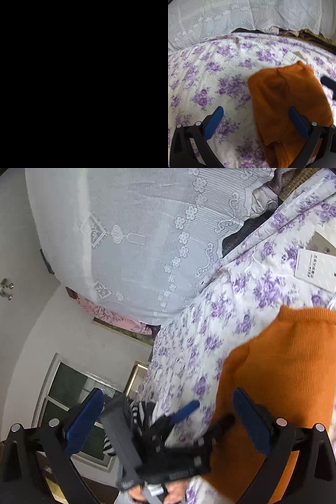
farther object (the floral bedspread at [205, 77] | pixel [280, 129]): the floral bedspread at [205, 77]
camera depth of pixel [207, 55]: 252 millimeters
the orange knit garment at [288, 101] depth estimate: 115 millimeters
